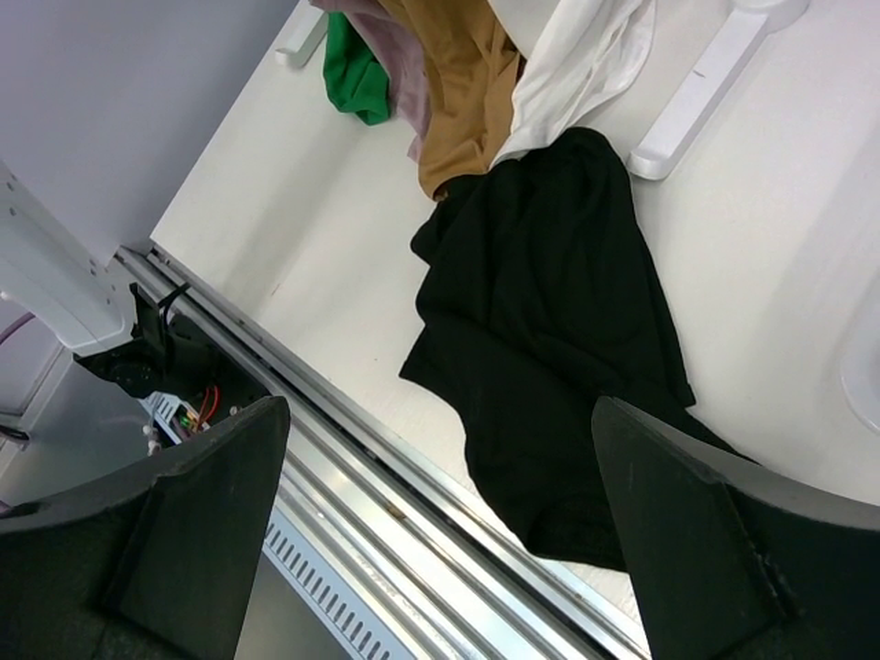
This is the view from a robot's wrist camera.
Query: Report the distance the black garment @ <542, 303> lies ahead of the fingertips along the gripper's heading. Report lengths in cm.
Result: Roughly 21.1 cm
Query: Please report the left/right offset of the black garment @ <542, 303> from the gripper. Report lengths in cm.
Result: Right 7.9 cm
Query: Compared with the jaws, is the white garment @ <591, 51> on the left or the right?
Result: Right
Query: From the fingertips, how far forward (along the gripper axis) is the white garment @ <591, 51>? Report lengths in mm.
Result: Roughly 412 mm
